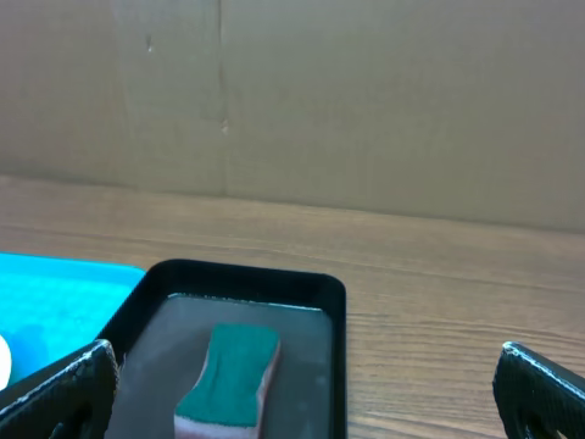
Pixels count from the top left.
Input: With the camera's rightward direction counted as positive, is the sideways correction the gripper needs to line up with the sponge positive or negative?
Output: Negative
Input: Would a rightward sideways sweep of the gripper, in the camera's view, be the direction that could clip the sponge?
Output: No
